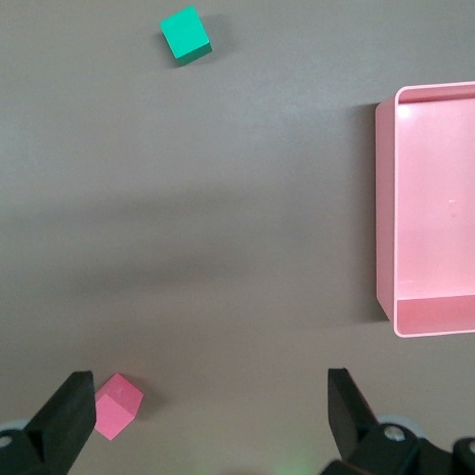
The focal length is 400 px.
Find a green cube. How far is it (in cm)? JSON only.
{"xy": [185, 34], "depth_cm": 50.4}
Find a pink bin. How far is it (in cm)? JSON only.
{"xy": [385, 209], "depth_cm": 54.7}
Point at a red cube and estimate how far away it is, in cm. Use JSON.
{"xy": [119, 404], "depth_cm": 60.1}
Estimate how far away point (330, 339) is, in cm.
64.3
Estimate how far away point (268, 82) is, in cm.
55.8
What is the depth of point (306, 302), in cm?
63.0
